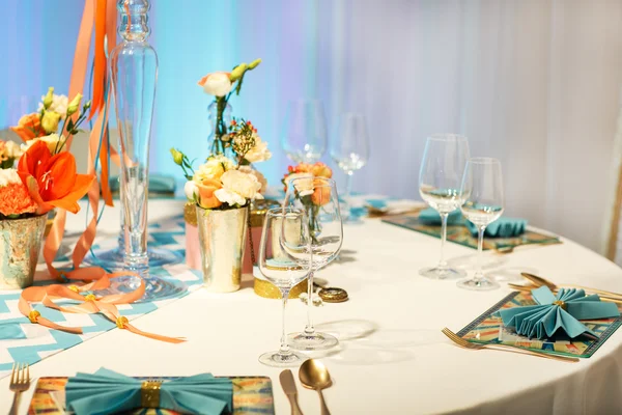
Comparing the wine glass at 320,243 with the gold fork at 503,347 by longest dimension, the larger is the wine glass.
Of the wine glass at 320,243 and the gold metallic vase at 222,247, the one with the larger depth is the gold metallic vase.
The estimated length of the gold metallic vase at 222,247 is 0.4 feet.
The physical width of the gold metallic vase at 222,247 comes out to 0.2 feet.
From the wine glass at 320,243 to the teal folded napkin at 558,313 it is 1.1 feet.
